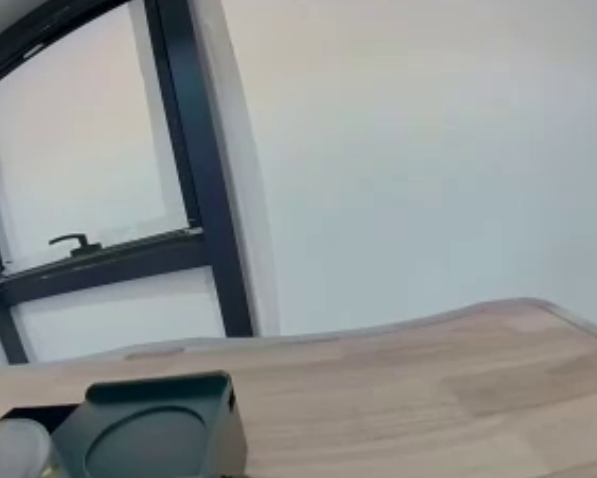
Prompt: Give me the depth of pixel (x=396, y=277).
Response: 83.5 cm.

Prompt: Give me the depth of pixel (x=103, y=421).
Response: 18.1 cm.

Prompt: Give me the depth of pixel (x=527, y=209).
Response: 81.1 cm.

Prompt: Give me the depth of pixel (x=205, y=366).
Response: 41.4 cm.

